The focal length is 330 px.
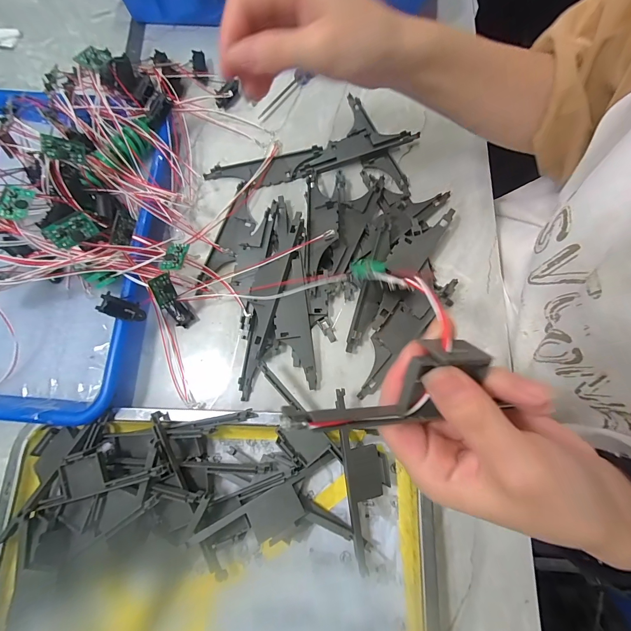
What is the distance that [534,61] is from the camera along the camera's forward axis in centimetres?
25.5

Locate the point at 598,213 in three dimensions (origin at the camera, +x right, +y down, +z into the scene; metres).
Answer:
(0.182, -0.066, 0.210)

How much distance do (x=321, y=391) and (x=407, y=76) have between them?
25.4 centimetres

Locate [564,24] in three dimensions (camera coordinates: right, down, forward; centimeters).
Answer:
(19.8, -23.2, 26.0)

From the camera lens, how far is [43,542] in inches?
10.07

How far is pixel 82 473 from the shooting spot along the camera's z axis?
26.1 cm

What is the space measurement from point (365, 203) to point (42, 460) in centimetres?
37.5

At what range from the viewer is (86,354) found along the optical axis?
30.1cm

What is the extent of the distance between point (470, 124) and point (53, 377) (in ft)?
1.423

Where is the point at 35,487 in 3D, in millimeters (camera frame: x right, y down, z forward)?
(-236, 145, 275)

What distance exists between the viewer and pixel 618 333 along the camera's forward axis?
0.186 meters

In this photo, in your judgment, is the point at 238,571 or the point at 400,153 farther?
the point at 400,153

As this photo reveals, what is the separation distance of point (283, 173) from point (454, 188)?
0.601 ft

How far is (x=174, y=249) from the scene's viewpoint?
279 millimetres

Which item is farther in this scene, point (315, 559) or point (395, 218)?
point (395, 218)

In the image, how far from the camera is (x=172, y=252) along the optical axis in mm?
277

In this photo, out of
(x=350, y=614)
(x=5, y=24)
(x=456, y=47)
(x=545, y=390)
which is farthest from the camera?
(x=5, y=24)

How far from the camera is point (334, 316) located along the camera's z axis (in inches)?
12.44

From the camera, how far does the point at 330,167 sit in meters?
0.348

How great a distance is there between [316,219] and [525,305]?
0.656 feet

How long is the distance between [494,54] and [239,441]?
0.368 m

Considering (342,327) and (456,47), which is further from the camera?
(342,327)

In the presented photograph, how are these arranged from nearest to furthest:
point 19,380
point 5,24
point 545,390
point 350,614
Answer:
point 545,390 → point 350,614 → point 19,380 → point 5,24
